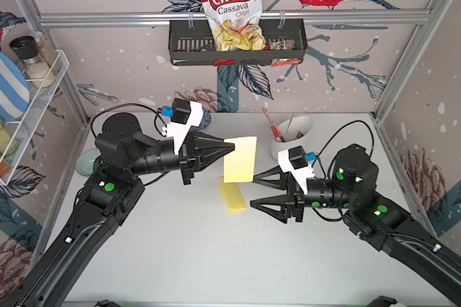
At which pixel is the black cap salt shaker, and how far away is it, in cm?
(41, 77), 84.7 cm
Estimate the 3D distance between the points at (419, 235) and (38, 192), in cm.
101.3
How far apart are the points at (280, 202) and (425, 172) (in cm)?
72.4
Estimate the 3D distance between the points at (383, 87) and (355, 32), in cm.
29.3
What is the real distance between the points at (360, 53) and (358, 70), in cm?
8.0
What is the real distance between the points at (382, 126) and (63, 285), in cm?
124.6
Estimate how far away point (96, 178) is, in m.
0.515
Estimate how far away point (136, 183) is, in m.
0.515
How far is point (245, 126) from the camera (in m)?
1.188
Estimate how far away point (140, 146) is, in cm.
50.4
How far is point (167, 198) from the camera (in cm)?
100.2
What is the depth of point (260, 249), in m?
0.901
